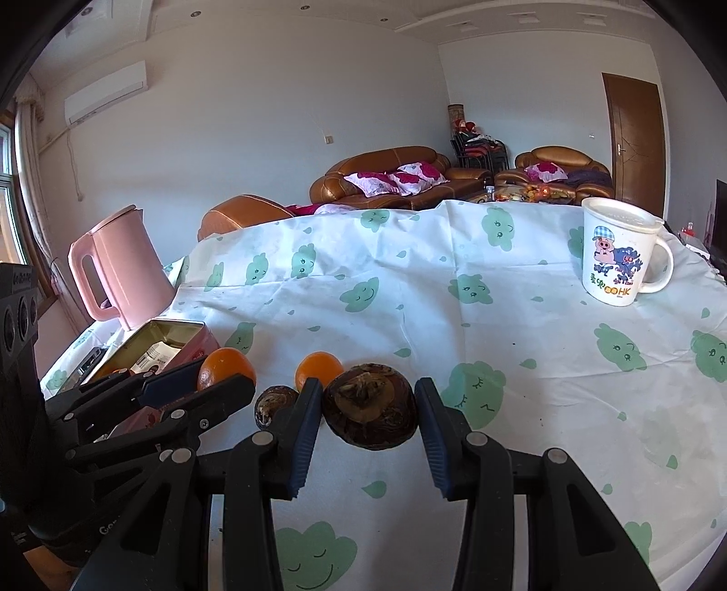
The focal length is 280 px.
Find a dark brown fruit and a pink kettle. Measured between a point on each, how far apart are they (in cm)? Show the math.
Dark brown fruit: pixel (369, 407), depth ≈ 10.4 cm
Pink kettle: pixel (140, 292), depth ≈ 38.5 cm
Difference in the image plane ≈ 42.4 cm
Depth difference = 38.5 - 10.4 = 28.1 cm
Distance = sqrt(difference in the image plane^2 + depth difference^2) = sqrt(42.4^2 + 28.1^2) = 50.9 cm
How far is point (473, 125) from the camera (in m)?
3.310
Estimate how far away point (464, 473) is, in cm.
6.4
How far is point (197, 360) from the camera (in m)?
0.148
